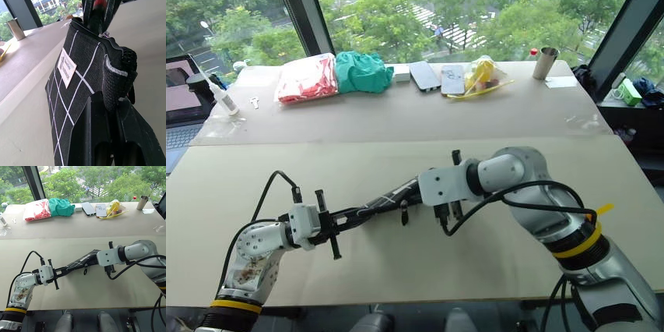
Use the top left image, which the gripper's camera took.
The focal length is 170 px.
In this image, the depth of the small white label at pixel (65, 65) is roughly 183 mm.
Going straight from the small white label at pixel (65, 65) to the spot at (85, 17) covers 53 mm.
From the lens, the spot at (64, 57) is about 189 mm away.
Along the camera's viewing axis, the spot at (18, 156) is 190 mm out.
From the viewpoint, the spot at (22, 124) is farther than the spot at (119, 117) by approximately 169 mm.
The vector from the spot at (40, 165) to the spot at (22, 124) has a length of 83 mm.
Relative to the camera, the spot at (85, 17) sits at a depth of 174 mm.
